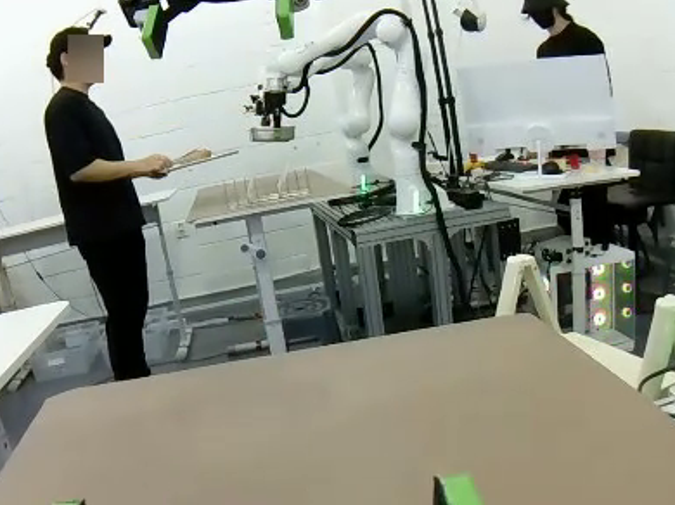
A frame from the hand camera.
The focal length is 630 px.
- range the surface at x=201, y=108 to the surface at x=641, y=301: 10 feet
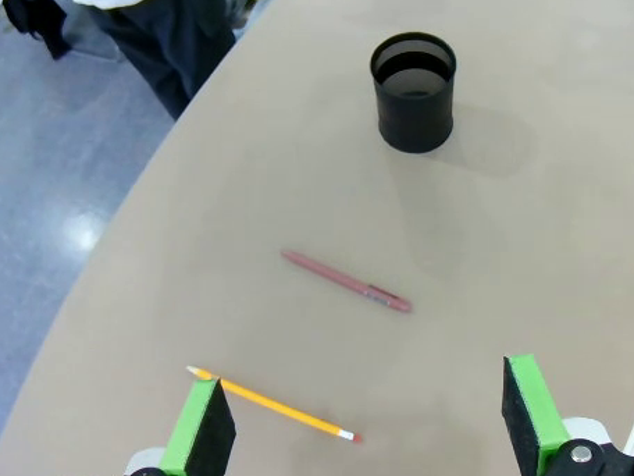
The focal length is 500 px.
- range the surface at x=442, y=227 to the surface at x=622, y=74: 1 foot
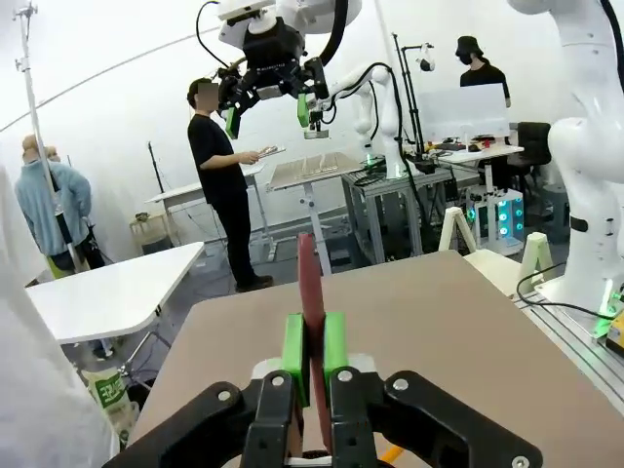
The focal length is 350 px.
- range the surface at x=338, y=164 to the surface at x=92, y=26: 13 feet
